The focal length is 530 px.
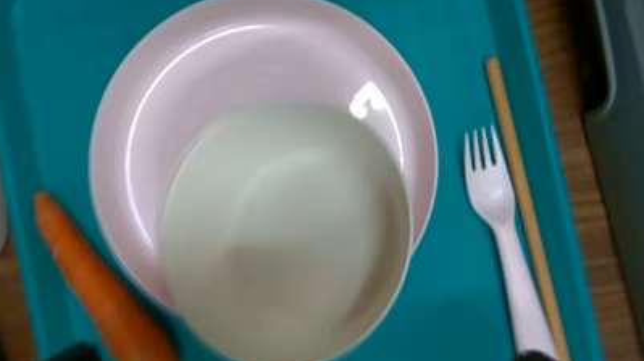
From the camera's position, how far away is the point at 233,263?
26.6 cm

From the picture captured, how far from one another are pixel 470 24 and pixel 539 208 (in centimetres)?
11.4

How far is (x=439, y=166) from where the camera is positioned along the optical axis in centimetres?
30.5

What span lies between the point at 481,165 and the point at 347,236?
0.094 metres

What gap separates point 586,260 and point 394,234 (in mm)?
139

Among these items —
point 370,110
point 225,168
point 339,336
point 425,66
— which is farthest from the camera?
point 425,66

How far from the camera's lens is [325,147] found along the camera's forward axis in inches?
10.53

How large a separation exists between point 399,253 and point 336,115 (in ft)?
0.235

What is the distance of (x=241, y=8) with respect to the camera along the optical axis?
0.917ft

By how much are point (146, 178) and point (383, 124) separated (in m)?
0.134

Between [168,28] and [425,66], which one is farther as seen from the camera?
[425,66]

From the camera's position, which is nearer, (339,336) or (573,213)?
(339,336)

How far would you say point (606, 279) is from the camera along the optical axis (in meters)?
0.310

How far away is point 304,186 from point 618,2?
184mm

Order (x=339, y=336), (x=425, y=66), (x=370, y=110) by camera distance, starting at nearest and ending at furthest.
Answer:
(x=339, y=336) < (x=370, y=110) < (x=425, y=66)

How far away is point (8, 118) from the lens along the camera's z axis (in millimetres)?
287

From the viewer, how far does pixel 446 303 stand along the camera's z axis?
303mm

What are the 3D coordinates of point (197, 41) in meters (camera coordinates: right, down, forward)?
(-0.067, -0.075, 0.281)

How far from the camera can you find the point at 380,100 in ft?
0.934

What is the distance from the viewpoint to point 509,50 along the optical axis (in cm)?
30.3

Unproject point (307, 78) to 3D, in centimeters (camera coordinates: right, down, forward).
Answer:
(-0.8, -5.6, 28.7)

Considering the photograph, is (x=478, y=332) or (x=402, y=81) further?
(x=478, y=332)

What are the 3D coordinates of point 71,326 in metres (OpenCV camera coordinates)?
(-0.143, 0.083, 0.294)
